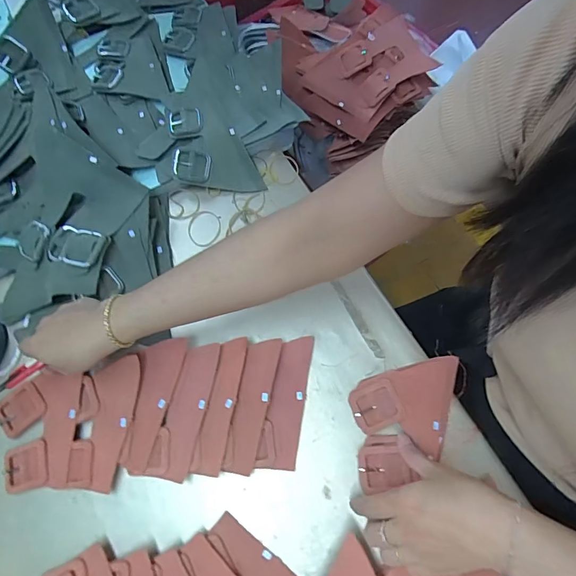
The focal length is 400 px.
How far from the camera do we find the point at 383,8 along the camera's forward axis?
0.685 metres

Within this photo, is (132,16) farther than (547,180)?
Yes

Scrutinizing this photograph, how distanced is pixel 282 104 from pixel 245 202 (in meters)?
0.156

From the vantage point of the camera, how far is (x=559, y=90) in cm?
18.6

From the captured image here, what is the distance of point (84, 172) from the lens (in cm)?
48.6

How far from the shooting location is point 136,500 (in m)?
0.440

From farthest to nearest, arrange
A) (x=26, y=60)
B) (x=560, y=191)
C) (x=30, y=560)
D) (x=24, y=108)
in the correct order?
(x=26, y=60) > (x=24, y=108) > (x=30, y=560) > (x=560, y=191)

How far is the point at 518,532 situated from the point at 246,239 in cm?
30.8

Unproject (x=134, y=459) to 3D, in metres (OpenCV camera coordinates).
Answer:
(-0.162, 0.181, 0.436)

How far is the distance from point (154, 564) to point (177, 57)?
647 millimetres

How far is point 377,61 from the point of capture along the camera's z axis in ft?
2.102

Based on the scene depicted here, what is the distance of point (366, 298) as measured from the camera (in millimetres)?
492

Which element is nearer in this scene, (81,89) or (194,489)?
(194,489)

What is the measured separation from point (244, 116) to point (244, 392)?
1.188ft

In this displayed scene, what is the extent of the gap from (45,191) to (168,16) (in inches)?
13.94

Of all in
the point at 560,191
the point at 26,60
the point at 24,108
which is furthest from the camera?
the point at 26,60

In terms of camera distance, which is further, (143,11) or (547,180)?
(143,11)

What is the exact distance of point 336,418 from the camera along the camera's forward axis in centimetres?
45.3

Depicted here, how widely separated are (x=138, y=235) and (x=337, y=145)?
41.3 cm

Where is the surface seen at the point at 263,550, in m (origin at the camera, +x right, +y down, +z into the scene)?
(-0.025, 0.264, 0.418)

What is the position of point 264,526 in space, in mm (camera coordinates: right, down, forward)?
(-24, 246, 425)

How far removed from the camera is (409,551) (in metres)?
0.351

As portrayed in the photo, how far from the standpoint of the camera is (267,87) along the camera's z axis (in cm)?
56.5
